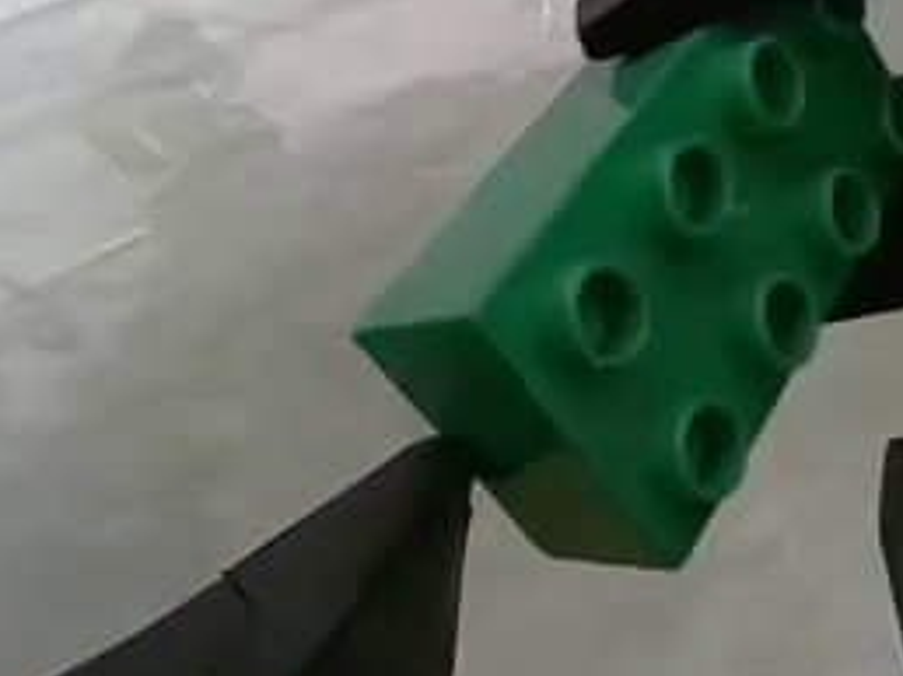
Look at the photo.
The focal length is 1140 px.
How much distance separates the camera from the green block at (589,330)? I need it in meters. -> It's 0.092 meters away.
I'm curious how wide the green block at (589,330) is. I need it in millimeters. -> Around 33 millimeters, I'd say.
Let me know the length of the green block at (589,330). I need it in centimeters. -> It's about 5.6 centimeters long.
